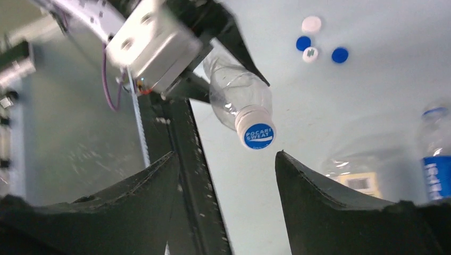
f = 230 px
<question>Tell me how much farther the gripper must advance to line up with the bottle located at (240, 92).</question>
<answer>About 3.1 inches.</answer>
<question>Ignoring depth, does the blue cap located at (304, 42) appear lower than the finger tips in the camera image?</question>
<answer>No.</answer>
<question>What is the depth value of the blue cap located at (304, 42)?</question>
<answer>About 19.0 inches.</answer>
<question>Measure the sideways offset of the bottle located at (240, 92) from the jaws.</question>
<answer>Right 0.5 inches.</answer>
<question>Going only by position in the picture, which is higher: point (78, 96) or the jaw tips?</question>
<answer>Point (78, 96).</answer>
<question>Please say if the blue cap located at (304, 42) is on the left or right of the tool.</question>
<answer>Right.</answer>
